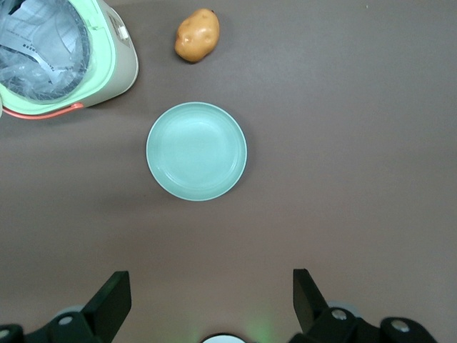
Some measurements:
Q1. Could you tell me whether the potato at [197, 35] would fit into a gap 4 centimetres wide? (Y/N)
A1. N

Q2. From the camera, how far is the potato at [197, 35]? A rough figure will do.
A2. 46 centimetres

